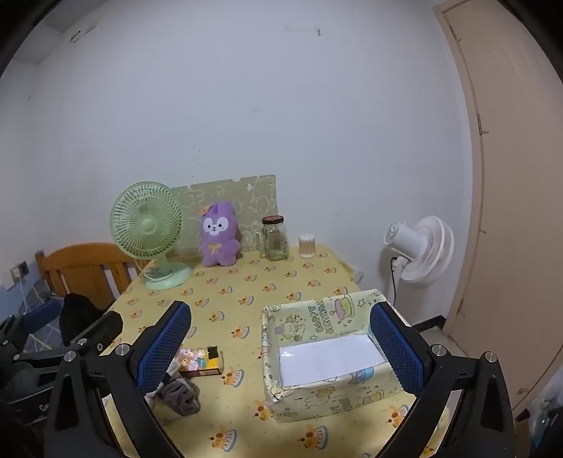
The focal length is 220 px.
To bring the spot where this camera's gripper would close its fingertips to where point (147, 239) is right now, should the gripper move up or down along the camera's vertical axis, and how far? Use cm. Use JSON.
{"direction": "up", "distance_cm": 4.3}

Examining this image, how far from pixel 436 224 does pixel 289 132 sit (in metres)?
0.634

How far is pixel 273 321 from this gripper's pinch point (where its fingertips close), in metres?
0.210

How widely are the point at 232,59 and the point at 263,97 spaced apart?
0.696 ft

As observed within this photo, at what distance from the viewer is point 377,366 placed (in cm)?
18.7

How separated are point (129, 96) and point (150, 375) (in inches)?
38.99

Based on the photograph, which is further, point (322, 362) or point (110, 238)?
point (110, 238)

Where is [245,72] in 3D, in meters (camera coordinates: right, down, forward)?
(-0.124, -0.620, 0.611)

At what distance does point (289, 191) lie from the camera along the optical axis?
0.771m

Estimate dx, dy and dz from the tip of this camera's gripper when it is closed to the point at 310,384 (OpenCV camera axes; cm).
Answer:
(3.0, 10.6, 5.2)

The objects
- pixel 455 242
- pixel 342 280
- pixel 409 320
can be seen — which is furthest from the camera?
pixel 409 320

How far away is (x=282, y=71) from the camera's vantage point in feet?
2.042

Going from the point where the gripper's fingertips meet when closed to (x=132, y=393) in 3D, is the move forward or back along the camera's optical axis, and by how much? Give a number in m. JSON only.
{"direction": "back", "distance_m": 0.088}

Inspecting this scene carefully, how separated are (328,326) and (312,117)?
691mm

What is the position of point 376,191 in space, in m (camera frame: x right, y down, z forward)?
(0.389, -0.201, 0.798)

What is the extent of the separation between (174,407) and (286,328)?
0.709 feet

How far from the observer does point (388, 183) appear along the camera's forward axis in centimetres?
79.1

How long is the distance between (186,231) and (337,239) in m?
0.594

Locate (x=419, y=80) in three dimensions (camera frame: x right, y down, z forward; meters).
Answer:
(0.649, -0.749, 0.637)

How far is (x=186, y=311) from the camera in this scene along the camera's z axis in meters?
0.101

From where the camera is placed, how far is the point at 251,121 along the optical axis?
67.8 centimetres

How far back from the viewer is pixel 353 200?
80.3 cm

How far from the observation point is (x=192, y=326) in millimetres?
420

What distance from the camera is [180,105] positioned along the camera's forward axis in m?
0.625

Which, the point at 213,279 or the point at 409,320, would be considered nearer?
the point at 213,279

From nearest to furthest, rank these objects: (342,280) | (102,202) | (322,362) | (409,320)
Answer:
(322,362) < (342,280) < (102,202) < (409,320)

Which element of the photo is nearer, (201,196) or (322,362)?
(322,362)
